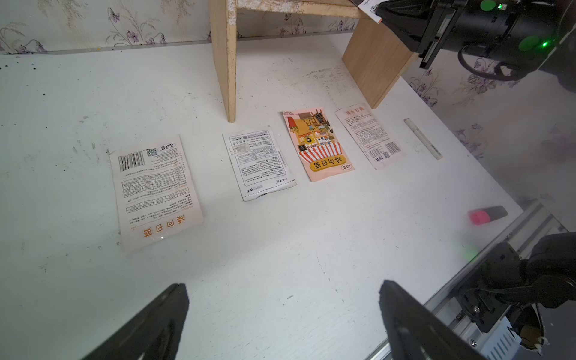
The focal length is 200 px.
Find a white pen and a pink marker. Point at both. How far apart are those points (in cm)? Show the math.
White pen: pixel (423, 139), depth ≈ 53.7 cm
Pink marker: pixel (486, 215), depth ≈ 44.9 cm
Difference across the image ≈ 19.3 cm
Depth difference = 53.7 - 44.9 = 8.8 cm
Distance = √(difference across the image² + depth difference²) = √(19.3² + 8.8²) = 21.2 cm
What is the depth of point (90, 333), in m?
0.244
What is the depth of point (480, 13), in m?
0.234
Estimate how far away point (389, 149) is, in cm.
49.5
